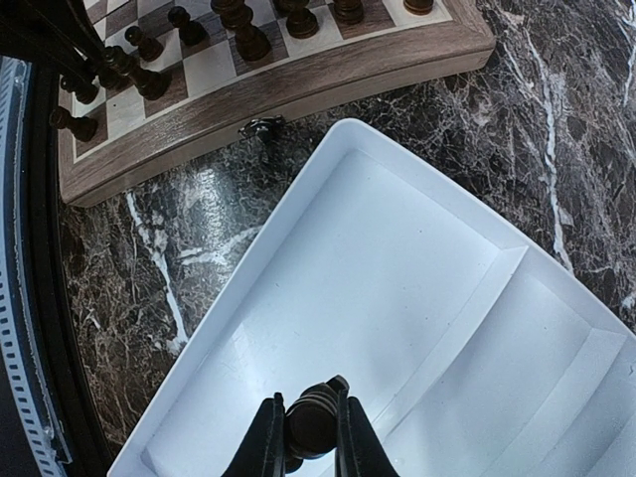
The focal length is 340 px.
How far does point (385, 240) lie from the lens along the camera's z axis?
172mm

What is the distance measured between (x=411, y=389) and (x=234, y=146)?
0.550 ft

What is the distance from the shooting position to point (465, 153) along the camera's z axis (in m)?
0.171

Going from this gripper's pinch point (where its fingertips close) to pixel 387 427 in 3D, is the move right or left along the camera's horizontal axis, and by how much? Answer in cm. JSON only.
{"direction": "right", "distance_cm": 4.0}

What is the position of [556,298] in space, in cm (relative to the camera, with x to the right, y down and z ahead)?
(13.6, 3.3, 15.2)

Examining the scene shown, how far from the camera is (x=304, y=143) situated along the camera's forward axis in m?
0.186

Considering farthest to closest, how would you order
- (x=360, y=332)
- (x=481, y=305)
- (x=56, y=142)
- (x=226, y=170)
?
(x=56, y=142) → (x=226, y=170) → (x=360, y=332) → (x=481, y=305)

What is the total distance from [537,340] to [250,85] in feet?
0.685

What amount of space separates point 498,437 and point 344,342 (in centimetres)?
11.0

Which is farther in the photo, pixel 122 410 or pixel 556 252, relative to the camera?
pixel 122 410

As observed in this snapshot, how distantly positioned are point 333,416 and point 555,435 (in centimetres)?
14.0

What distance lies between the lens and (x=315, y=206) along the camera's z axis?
0.589 feet

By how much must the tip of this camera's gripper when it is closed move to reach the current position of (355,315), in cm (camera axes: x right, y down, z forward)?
(2.4, -1.3, 7.9)

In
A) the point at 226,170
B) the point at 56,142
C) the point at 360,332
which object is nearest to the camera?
the point at 360,332

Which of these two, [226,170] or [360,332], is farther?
[226,170]

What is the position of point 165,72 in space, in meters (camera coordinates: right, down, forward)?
(-0.088, -0.102, 0.179)

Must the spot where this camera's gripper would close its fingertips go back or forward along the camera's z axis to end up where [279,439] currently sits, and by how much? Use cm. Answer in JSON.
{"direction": "back", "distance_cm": 2.4}

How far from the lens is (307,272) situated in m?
0.178

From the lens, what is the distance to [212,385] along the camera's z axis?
0.183 metres

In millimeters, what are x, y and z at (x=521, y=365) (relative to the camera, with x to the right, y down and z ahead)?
(117, 69, 154)

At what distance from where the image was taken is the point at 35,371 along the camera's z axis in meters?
0.211

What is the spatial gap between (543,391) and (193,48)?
11.36 inches

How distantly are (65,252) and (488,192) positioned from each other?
28.9 centimetres

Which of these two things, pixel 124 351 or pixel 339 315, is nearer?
pixel 339 315

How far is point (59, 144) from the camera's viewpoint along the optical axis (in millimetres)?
191

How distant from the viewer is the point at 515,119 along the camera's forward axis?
166mm

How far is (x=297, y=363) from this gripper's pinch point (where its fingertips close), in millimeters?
84
